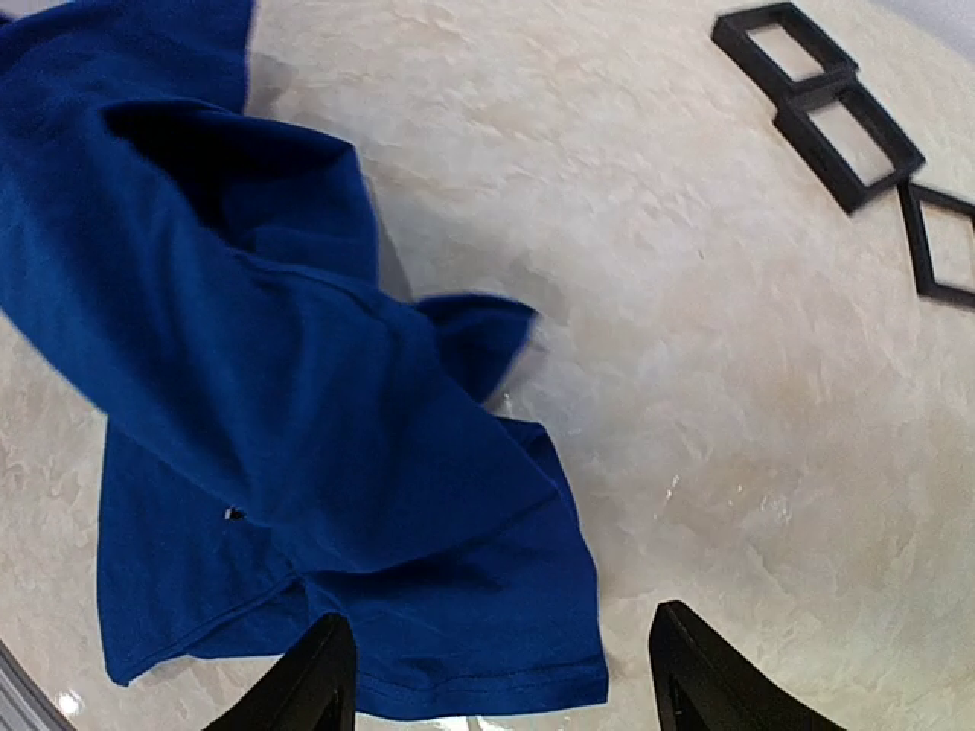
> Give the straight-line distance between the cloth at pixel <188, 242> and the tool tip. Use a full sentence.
The distance from the fingertips to the cloth at pixel <188, 242> is 11.5 cm.
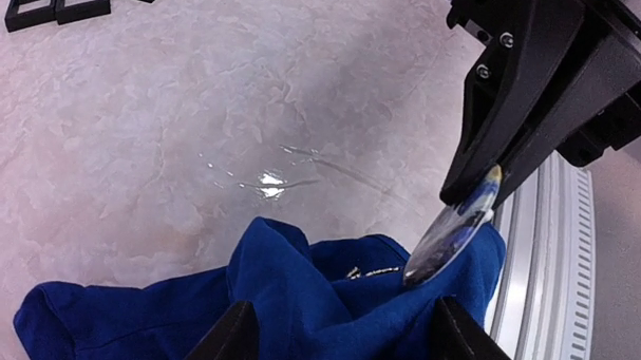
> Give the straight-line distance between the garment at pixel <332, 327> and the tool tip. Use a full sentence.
The distance from the fingertips to the garment at pixel <332, 327> is 0.4 cm.
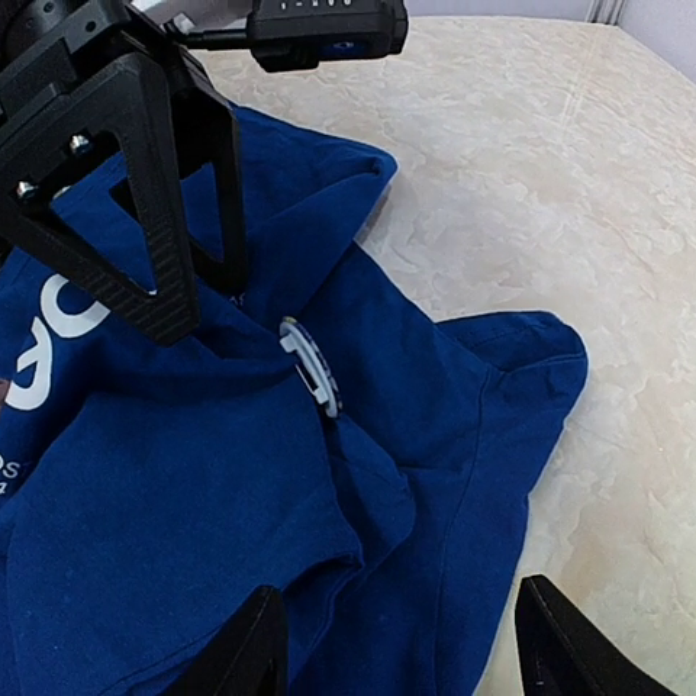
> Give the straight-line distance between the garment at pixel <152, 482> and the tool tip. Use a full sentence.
The distance from the fingertips to the garment at pixel <152, 482> is 8.0 cm.
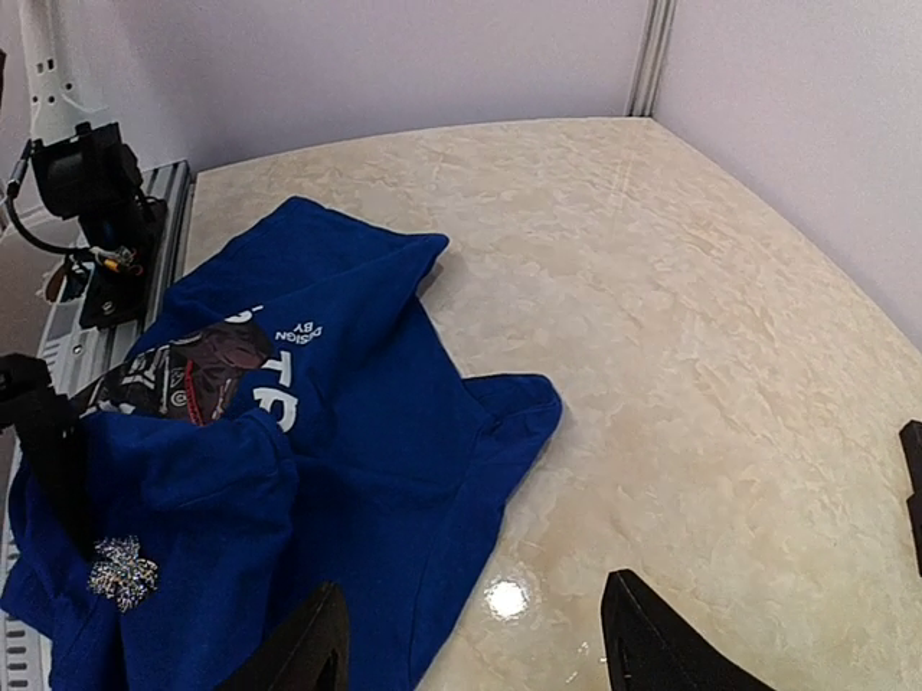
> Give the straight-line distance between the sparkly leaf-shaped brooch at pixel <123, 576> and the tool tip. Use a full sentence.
The distance from the fingertips to the sparkly leaf-shaped brooch at pixel <123, 576> is 20.1 cm.
